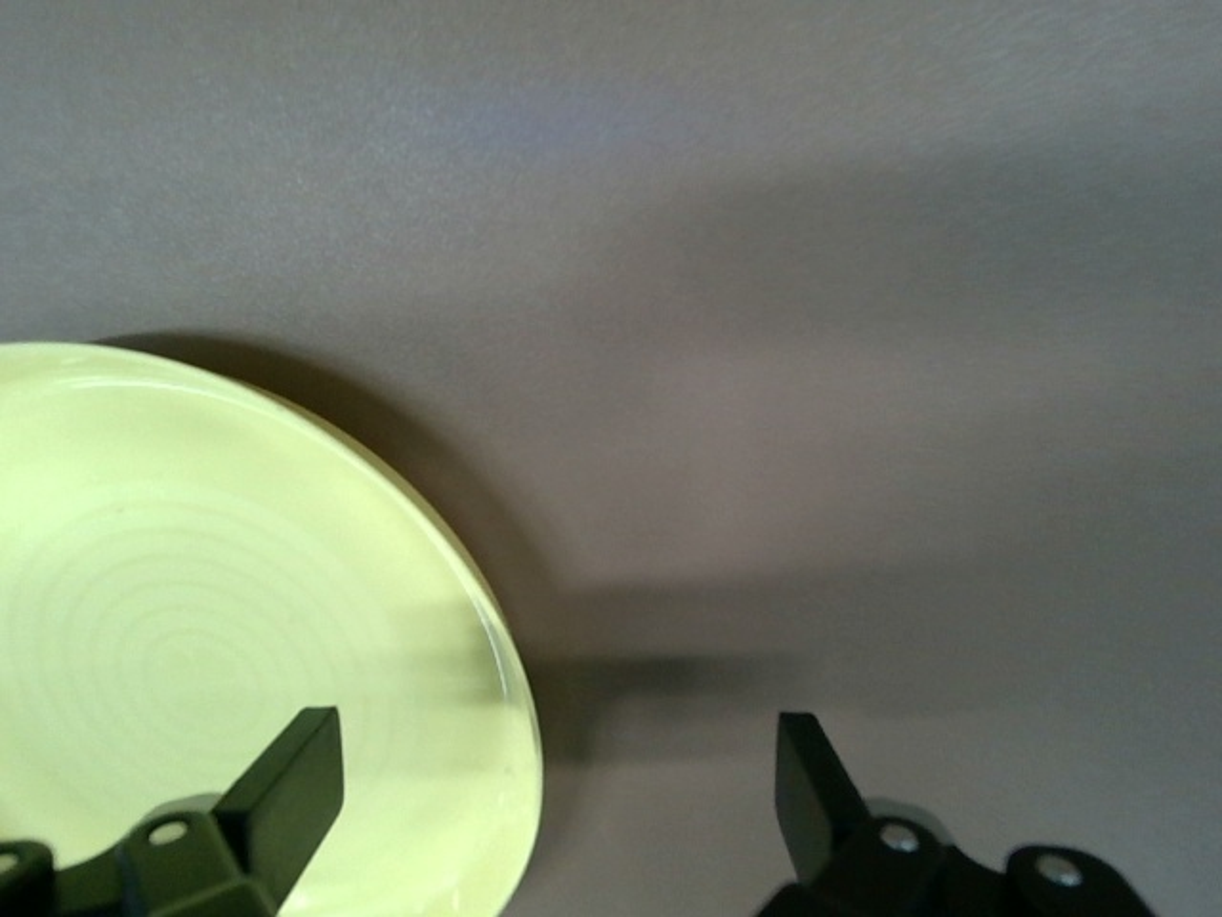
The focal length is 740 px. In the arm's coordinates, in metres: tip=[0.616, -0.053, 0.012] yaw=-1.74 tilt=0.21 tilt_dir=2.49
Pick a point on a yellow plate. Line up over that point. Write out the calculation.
Yellow plate: pixel (218, 572)
Where the gripper would land: (575, 693)
Gap right in the picture ≈ -0.081 m
Gap up in the picture ≈ 0.032 m
Picture right, in the arm's axes = (cos(yaw), sin(yaw)) = (cos(-1.74), sin(-1.74)) = (-0.168, -0.986)
Picture up, in the arm's axes = (-sin(yaw), cos(yaw)) = (0.986, -0.168)
Move = gap right × picture right + gap up × picture up = -0.081 × (-0.168, -0.986) + 0.032 × (0.986, -0.168) = (0.045, 0.074) m
Target = tip + move = (0.616, -0.053) + (0.045, 0.074) = (0.661, 0.021) m
Length of the move = √(0.045² + 0.074²) = 0.087 m
Lined up before the move (within 0.02 m)? 0.087 ≥ 0.02, so no
